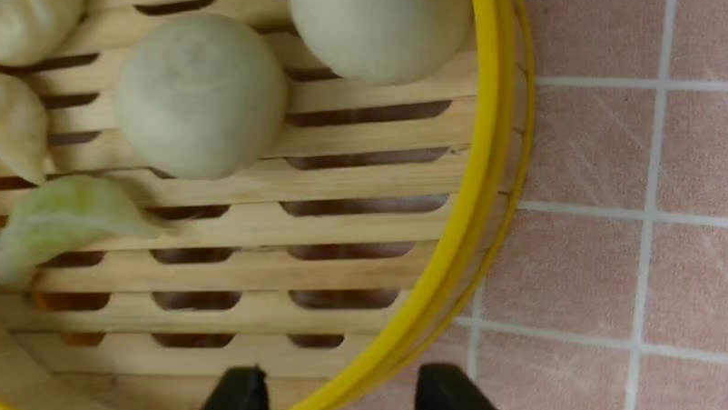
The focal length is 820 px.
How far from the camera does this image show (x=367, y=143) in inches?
10.37

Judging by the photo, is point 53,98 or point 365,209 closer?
point 365,209

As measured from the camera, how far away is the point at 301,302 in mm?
271

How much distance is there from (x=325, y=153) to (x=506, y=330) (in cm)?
8.3

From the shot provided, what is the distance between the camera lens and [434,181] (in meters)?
0.255

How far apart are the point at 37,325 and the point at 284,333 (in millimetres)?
97

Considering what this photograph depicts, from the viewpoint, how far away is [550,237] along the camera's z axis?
0.881 ft

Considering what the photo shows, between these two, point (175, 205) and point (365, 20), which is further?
point (175, 205)

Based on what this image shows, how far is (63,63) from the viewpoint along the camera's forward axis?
29.9cm

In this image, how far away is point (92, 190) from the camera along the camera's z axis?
0.906 feet

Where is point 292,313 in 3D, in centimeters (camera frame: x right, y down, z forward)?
(-2.3, 3.5, 26.7)

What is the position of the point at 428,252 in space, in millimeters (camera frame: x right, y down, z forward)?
(20, 15, 256)

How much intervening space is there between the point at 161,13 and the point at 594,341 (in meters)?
0.184

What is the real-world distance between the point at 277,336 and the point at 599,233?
0.108m

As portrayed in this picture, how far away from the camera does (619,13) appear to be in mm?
264

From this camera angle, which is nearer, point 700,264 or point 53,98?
point 700,264

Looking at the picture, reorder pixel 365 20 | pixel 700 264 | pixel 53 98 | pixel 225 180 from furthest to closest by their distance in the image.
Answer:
1. pixel 53 98
2. pixel 225 180
3. pixel 700 264
4. pixel 365 20

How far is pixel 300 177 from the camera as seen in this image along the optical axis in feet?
0.883

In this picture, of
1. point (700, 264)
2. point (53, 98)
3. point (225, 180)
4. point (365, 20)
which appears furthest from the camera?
point (53, 98)

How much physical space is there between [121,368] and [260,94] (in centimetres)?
11.1

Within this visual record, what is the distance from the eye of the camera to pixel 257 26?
0.282 meters

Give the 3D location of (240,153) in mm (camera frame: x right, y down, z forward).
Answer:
(-38, -16, 248)

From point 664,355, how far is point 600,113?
0.077 metres
